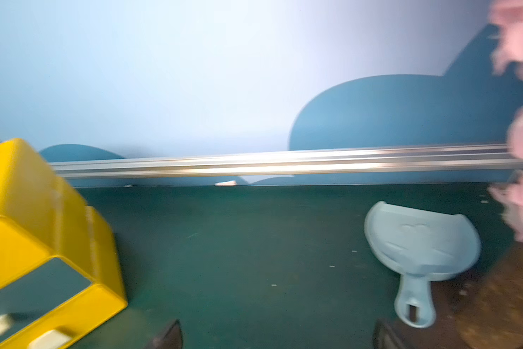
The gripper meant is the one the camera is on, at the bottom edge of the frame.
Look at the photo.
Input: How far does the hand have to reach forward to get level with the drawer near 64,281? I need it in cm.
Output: 17
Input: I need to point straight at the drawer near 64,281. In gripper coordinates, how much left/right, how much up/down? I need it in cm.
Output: 27 to the left, then 13 down
